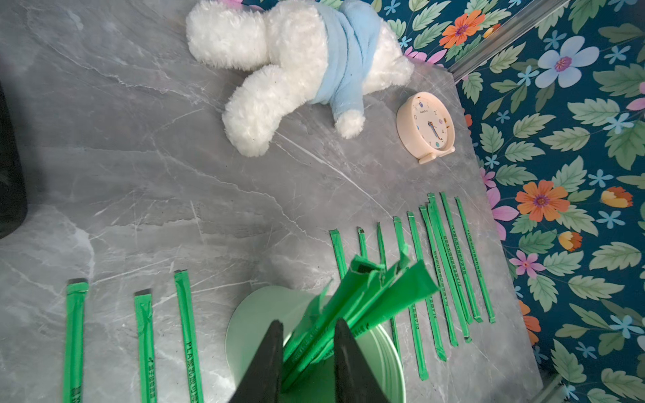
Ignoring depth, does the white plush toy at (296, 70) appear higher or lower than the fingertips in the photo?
higher
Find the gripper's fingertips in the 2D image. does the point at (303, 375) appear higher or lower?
lower
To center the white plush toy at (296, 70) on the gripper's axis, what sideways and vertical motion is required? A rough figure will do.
left by 2 centimetres, then up by 10 centimetres
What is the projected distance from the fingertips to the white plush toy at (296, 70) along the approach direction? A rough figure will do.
24 centimetres
